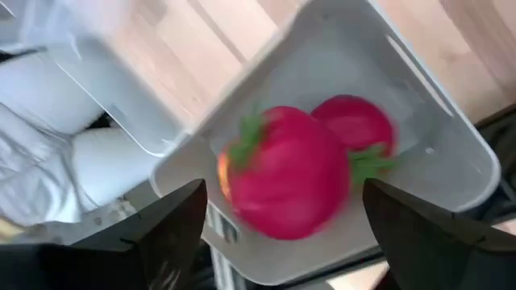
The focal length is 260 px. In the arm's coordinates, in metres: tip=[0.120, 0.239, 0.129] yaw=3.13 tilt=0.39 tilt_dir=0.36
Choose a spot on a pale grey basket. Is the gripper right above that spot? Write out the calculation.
Pale grey basket: pixel (451, 138)
Spot straight below the gripper: (325, 112)
Offset right in the image ≈ 0.083 m
Offset up in the image ≈ -0.007 m
Image right, in the arm's axes = (cos(yaw), sin(yaw)) = (cos(3.13), sin(3.13)) = (-1.000, 0.012)
Image up, in the arm's axes = (-sin(yaw), cos(yaw)) = (-0.012, -1.000)
Move = offset right × image right + offset up × image up = 0.083 × (-1.000, 0.012) + (-0.007) × (-0.012, -1.000) = (-0.083, 0.008) m
New position = tip + move = (0.120, 0.239) + (-0.083, 0.008) = (0.037, 0.247) m
Distance to move = √((-0.083)² + 0.008²) = 0.083 m
Lined up (within 0.02 m)? 0.083 ≥ 0.02, so no
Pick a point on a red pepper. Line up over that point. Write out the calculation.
Red pepper: pixel (281, 174)
Spot straight below the gripper: (325, 112)
Offset right in the image ≈ -0.013 m
Offset up in the image ≈ -0.015 m
Image right, in the arm's axes = (cos(yaw), sin(yaw)) = (cos(3.13), sin(3.13)) = (-1.000, 0.012)
Image up, in the arm's axes = (-sin(yaw), cos(yaw)) = (-0.012, -1.000)
Move = offset right × image right + offset up × image up = -0.013 × (-1.000, 0.012) + (-0.015) × (-0.012, -1.000) = (0.013, 0.015) m
New position = tip + move = (0.120, 0.239) + (0.013, 0.015) = (0.133, 0.254) m
Distance to move = √(0.013² + 0.015²) = 0.01985 m
Lined up before moving (within 0.02 m)? 0.01985 < 0.02, so yes
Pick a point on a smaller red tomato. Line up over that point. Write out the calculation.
Smaller red tomato: pixel (354, 125)
Spot straight below the gripper: (325, 112)
Offset right in the image ≈ 0.021 m
Offset up in the image ≈ -0.005 m
Image right, in the arm's axes = (cos(yaw), sin(yaw)) = (cos(3.13), sin(3.13)) = (-1.000, 0.012)
Image up, in the arm's axes = (-sin(yaw), cos(yaw)) = (-0.012, -1.000)
Move = offset right × image right + offset up × image up = 0.021 × (-1.000, 0.012) + (-0.005) × (-0.012, -1.000) = (-0.021, 0.005) m
New position = tip + move = (0.120, 0.239) + (-0.021, 0.005) = (0.099, 0.244) m
Distance to move = √((-0.021)² + 0.005²) = 0.022 m
Lined up before moving (within 0.02 m)? 0.022 ≥ 0.02, so no
